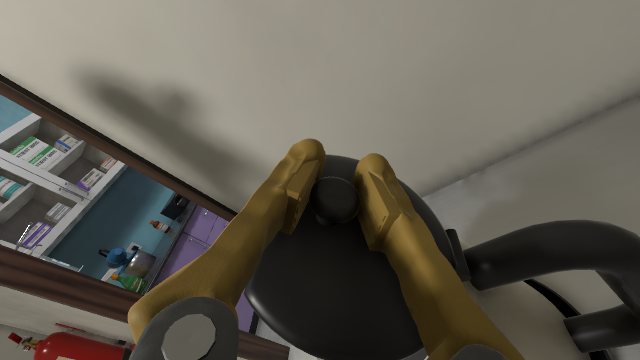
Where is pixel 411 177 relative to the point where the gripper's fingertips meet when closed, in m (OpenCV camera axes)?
(0.144, 0.000, 0.312)

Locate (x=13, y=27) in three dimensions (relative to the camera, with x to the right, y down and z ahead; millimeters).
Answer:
(-381, -190, 333)

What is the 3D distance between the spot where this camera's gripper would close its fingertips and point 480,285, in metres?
0.10

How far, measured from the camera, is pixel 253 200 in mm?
90

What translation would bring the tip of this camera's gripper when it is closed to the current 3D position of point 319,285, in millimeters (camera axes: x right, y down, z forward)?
(-9, 48, -26)

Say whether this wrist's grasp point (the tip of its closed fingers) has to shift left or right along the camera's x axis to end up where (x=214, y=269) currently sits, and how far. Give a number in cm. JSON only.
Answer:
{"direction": "left", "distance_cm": 3.5}

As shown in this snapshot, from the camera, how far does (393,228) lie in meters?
0.10

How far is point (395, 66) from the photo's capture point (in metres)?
0.32

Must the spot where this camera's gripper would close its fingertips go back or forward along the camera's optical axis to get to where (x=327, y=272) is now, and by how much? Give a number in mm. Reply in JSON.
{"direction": "back", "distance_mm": 22}

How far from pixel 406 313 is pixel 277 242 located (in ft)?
0.20

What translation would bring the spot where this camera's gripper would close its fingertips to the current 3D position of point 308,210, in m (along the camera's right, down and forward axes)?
(-0.014, 0.020, -0.001)

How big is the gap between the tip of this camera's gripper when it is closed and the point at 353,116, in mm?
259

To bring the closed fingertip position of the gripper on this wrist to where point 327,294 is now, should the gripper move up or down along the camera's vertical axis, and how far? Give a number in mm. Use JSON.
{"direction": "down", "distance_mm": 51}

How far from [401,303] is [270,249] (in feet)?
0.20

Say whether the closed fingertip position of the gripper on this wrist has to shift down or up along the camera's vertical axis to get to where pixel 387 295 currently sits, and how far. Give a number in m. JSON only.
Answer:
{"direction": "down", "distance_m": 0.053}

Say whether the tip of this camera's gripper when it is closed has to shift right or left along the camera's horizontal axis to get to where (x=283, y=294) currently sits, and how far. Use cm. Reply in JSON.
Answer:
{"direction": "left", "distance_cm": 2.3}

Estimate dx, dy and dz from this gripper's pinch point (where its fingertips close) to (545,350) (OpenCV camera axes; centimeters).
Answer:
(13.5, 11.3, 3.5)

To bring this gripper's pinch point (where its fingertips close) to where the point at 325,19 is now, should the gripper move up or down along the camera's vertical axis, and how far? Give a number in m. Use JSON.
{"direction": "up", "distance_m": 0.173}

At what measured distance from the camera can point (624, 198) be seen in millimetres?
276

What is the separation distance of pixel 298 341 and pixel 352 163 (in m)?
0.10
